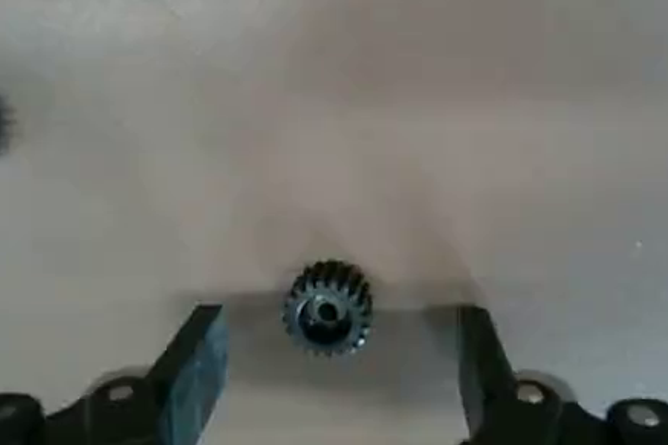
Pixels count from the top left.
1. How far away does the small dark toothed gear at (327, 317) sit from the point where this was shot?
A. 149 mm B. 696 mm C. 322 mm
A
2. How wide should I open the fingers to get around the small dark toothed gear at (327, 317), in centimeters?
2.1 cm
